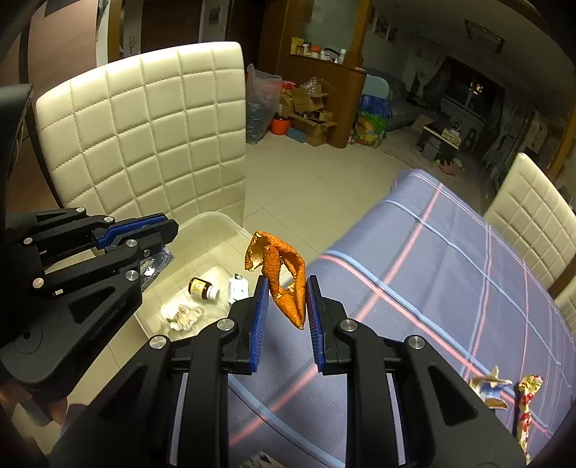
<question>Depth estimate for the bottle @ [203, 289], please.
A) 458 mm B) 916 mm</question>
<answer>A) 458 mm</answer>
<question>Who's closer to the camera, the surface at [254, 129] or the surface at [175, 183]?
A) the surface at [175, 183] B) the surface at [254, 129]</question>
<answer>A) the surface at [175, 183]</answer>
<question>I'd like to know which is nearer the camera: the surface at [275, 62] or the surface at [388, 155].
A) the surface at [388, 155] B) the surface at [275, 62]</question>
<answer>B) the surface at [275, 62]</answer>
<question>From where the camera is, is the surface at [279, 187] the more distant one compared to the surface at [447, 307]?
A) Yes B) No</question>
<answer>A) Yes</answer>
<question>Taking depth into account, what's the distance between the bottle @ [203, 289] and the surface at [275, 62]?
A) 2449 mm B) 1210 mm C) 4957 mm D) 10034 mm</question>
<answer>A) 2449 mm</answer>
